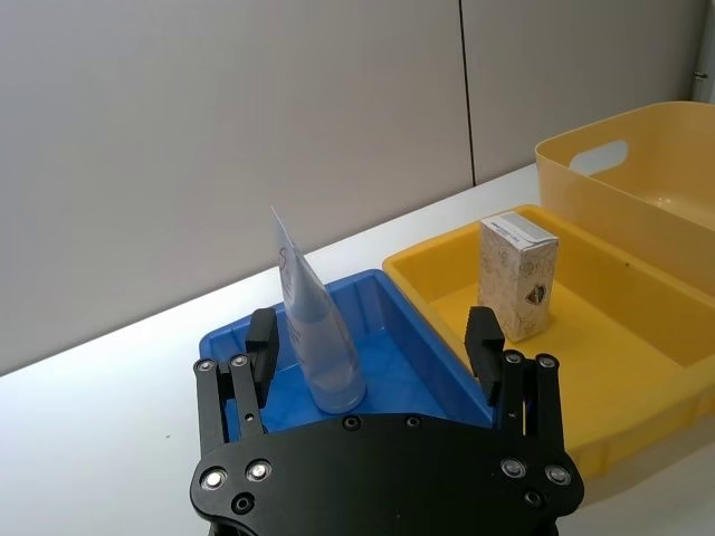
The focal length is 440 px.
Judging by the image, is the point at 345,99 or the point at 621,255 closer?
the point at 621,255

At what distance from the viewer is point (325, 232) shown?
1.998 ft

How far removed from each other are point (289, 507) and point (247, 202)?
0.465 m

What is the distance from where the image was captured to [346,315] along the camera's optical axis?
42.3 cm

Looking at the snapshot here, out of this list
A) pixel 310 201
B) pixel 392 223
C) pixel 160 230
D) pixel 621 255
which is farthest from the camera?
pixel 392 223

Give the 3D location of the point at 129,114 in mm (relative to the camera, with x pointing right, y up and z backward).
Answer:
(-227, 154, -434)

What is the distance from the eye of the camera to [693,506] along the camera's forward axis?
270 mm

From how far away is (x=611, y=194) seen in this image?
367mm

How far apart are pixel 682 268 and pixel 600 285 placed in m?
0.073

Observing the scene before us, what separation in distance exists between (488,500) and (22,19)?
1.594 feet

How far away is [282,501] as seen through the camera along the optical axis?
0.354 ft

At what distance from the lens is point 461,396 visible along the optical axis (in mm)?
296

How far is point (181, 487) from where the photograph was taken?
0.337 metres

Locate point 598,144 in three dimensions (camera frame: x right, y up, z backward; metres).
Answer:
(0.274, 0.141, -0.494)

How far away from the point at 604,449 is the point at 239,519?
24.0 centimetres

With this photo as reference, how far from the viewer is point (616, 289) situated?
1.237ft

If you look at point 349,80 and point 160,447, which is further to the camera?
point 349,80

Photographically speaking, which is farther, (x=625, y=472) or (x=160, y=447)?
(x=160, y=447)

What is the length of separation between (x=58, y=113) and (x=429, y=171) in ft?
1.474

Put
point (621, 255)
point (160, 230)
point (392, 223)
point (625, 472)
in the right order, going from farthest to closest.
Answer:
point (392, 223) > point (160, 230) > point (621, 255) > point (625, 472)

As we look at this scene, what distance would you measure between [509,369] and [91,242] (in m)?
0.472

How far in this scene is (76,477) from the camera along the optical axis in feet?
1.167

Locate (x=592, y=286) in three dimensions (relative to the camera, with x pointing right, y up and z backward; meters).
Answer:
(0.217, -0.016, -0.403)
